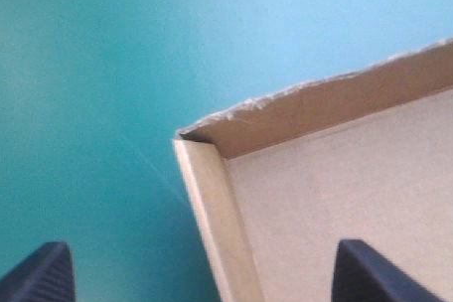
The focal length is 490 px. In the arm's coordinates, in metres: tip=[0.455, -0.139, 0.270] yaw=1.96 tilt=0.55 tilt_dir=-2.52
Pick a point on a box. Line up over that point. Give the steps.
Box: pixel (395, 155)
Where the gripper would land: (243, 250)
Error right in the image ≈ 0.088 m
Error up in the image ≈ 0.051 m
Image right, in the arm's axes = (cos(yaw), sin(yaw)) = (cos(1.96), sin(1.96)) = (-0.379, 0.925)
Image up, in the arm's axes = (-sin(yaw), cos(yaw)) = (-0.925, -0.379)
Move = error right × image right + error up × image up = 0.088 × (-0.379, 0.925) + 0.051 × (-0.925, -0.379) = (-0.081, 0.062) m
Goal = tip + move = (0.455, -0.139) + (-0.081, 0.062) = (0.374, -0.077) m
Length of the move = √((-0.081)² + 0.062²) = 0.102 m
Lined up to begin with (within 0.02 m)? 0.102 ≥ 0.02, so no
